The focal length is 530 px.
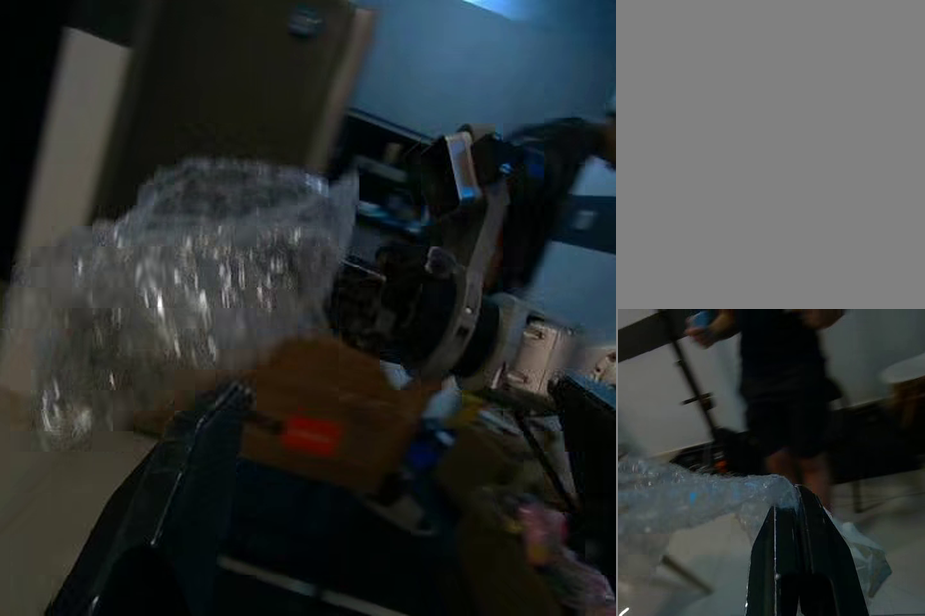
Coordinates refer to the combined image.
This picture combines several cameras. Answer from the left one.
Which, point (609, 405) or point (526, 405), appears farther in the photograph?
point (526, 405)

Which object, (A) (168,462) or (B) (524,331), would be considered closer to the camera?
(A) (168,462)

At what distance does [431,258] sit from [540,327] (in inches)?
2.87

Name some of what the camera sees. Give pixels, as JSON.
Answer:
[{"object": "bubble wrap", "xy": [185, 284]}]

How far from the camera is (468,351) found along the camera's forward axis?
0.252 meters

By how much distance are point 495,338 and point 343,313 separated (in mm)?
80

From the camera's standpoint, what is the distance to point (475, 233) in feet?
0.806

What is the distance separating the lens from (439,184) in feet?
0.793

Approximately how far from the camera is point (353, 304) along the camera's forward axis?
0.239 meters

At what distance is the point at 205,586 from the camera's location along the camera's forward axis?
81 millimetres

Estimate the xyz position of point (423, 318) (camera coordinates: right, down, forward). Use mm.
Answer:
(54, 5, 238)

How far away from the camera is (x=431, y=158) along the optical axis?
0.239 metres

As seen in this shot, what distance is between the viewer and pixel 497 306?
0.846ft

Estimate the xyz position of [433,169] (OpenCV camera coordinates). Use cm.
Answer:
(5.9, -6.4, 24.0)

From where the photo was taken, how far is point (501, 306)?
25.9 centimetres

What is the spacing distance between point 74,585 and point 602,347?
0.906 ft
